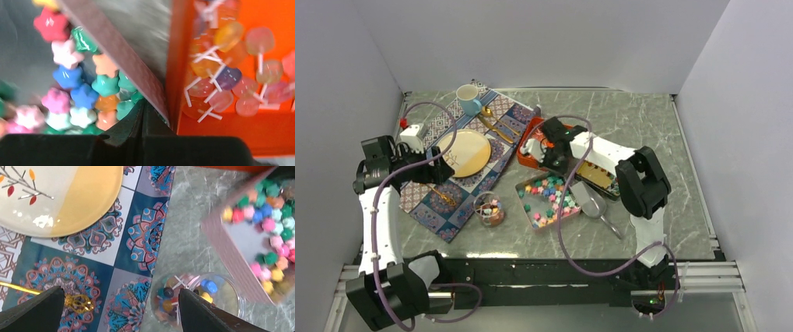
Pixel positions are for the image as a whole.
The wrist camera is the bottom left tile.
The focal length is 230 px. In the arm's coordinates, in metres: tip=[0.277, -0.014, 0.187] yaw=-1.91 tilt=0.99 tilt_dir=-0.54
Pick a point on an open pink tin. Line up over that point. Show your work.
Open pink tin: at (232, 249)
Going straight down, the gripper lands at: (89, 287)
Gap right in the image ≈ 0.213 m
Gap up in the image ≈ 0.060 m
Image right, in the arm's axes = (cos(yaw), sin(yaw)) = (cos(-1.91), sin(-1.91)) = (-0.333, -0.943)
Image up, in the arm's axes = (-sin(yaw), cos(yaw)) = (0.943, -0.333)
Move = gap right * image right + gap up * image up = 0.213 * (-0.333, -0.943) + 0.060 * (0.943, -0.333) = (-0.014, -0.221) m
Goal = tip + move = (0.277, -0.014) + (-0.014, -0.221) = (0.263, -0.235) m
Length of the move = sqrt((-0.014)^2 + (-0.221)^2) = 0.221 m
Already lined up (within 0.02 m)? 0.221 >= 0.02, so no
